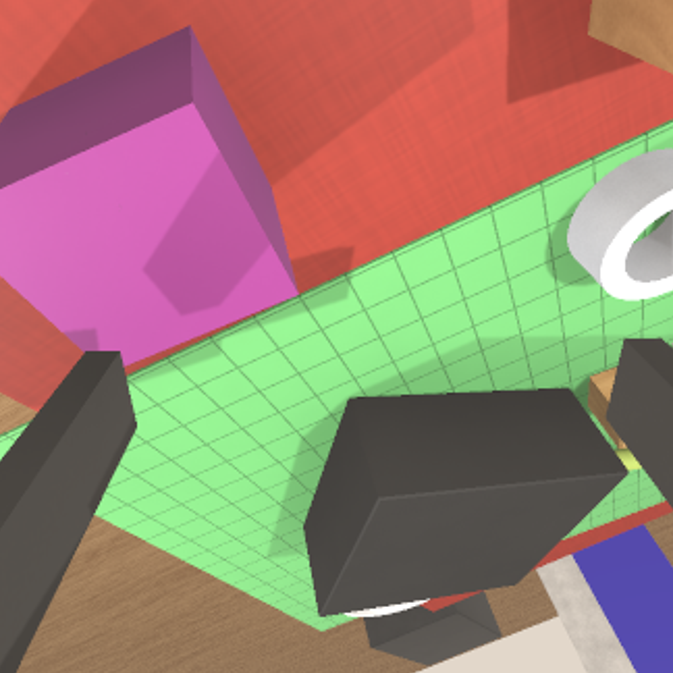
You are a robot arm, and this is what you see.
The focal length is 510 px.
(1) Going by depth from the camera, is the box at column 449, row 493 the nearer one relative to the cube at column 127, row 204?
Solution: No
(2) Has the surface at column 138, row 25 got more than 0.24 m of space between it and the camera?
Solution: No
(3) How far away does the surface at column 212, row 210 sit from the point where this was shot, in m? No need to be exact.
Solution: 0.09
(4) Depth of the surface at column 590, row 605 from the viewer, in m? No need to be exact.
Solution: 2.25
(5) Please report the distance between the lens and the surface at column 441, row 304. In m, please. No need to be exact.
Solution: 0.19
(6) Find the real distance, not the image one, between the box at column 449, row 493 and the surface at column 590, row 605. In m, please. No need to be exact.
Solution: 2.47
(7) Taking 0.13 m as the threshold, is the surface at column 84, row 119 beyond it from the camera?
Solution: No
